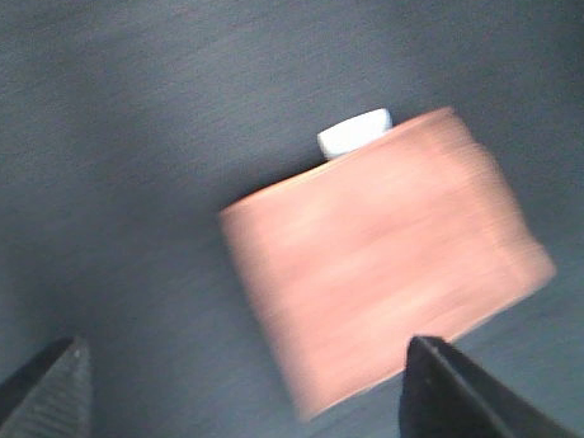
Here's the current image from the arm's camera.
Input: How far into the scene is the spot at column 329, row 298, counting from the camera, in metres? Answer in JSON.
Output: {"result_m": 0.403}
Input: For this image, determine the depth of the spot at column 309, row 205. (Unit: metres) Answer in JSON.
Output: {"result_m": 0.409}
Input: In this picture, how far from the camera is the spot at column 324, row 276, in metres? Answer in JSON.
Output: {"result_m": 0.404}
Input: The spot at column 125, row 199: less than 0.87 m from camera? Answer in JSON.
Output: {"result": true}
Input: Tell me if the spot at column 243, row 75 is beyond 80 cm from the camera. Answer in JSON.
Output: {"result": false}
